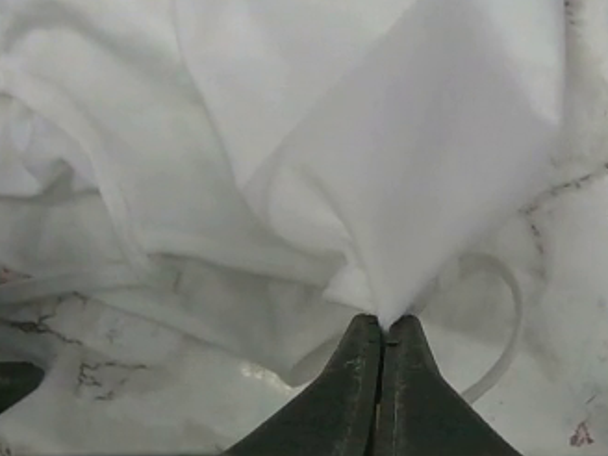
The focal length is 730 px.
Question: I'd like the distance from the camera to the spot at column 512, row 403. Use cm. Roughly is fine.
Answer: 23cm

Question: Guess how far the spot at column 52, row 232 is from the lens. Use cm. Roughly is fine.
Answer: 29cm

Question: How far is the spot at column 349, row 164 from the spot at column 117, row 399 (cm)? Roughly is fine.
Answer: 14cm

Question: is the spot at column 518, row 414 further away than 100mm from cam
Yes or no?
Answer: yes

